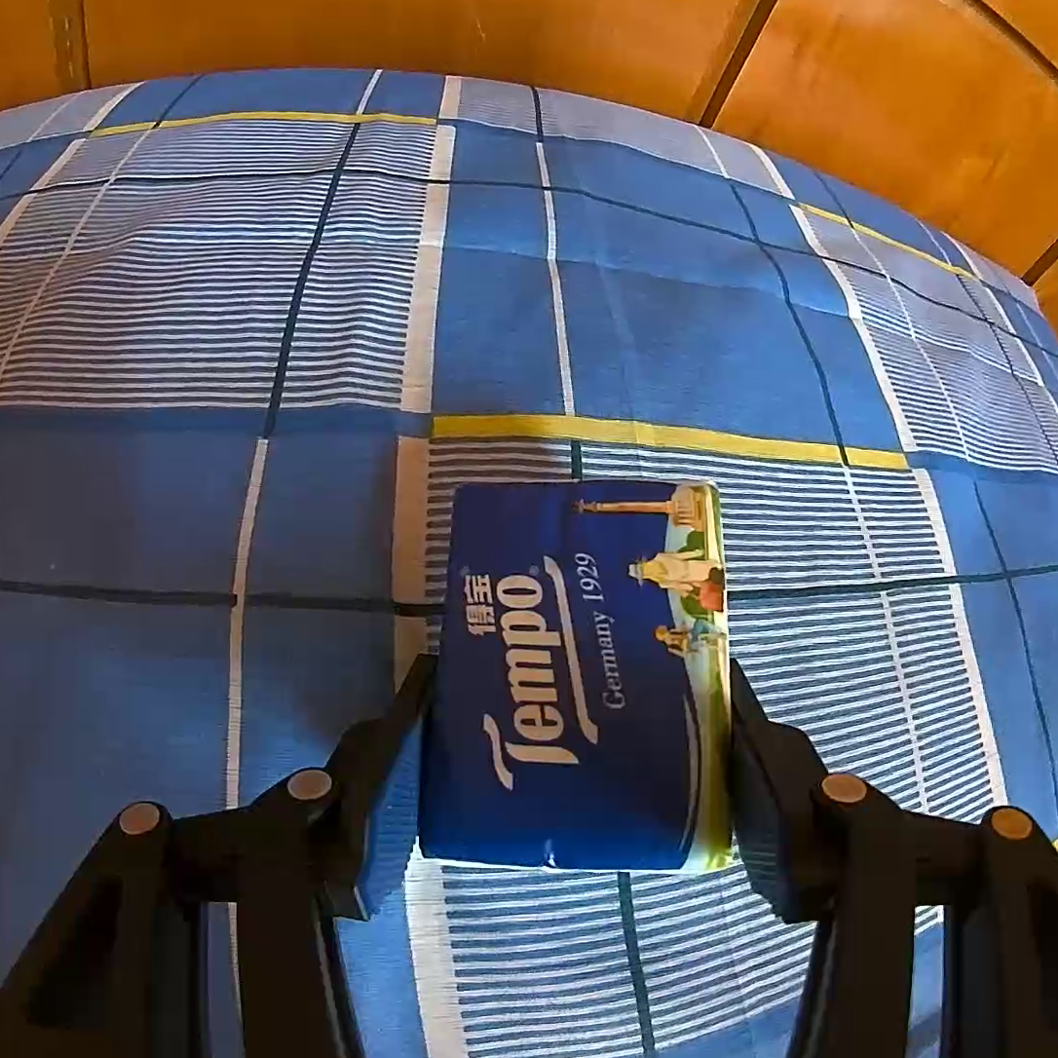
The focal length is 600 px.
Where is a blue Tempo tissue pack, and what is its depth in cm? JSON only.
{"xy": [580, 707], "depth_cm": 9.3}
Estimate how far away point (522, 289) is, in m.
0.183
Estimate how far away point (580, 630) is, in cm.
9.9
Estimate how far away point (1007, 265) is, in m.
0.415
